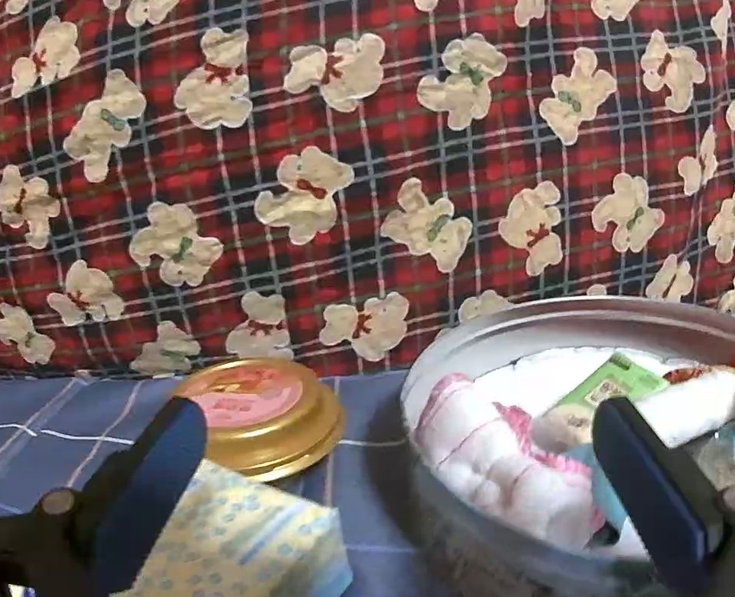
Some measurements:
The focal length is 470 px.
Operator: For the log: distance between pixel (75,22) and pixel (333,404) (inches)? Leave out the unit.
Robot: 13.8
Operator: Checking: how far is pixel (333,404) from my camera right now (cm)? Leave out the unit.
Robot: 27.8
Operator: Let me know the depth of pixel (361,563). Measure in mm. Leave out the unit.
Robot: 202
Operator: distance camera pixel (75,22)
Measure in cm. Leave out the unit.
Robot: 26.6
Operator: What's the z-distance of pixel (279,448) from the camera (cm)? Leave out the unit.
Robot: 23.6
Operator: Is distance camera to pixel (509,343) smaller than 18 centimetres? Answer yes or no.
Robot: No.
